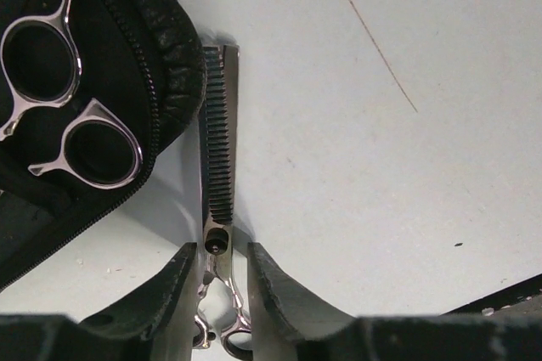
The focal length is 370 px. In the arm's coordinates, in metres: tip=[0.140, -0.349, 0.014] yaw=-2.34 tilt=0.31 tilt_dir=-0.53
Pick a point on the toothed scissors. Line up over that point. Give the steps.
Toothed scissors: at (218, 162)
Spot straight below the gripper: (222, 251)
Offset right in the image ≈ -0.001 m
Offset up in the image ≈ 0.041 m
Image right, in the arm's axes = (cos(yaw), sin(yaw)) = (cos(-2.34), sin(-2.34)) = (-0.696, -0.718)
Image up, in the arm's axes = (-sin(yaw), cos(yaw)) = (0.718, -0.696)
Move = offset right × image right + offset up × image up = -0.001 × (-0.696, -0.718) + 0.041 × (0.718, -0.696) = (0.030, -0.028) m
Target = tip + move = (0.140, -0.349) + (0.030, -0.028) = (0.170, -0.377) m
Length of the move = √(0.030² + (-0.028)²) = 0.041 m
Already lined up (within 0.02 m)? 0.041 ≥ 0.02, so no
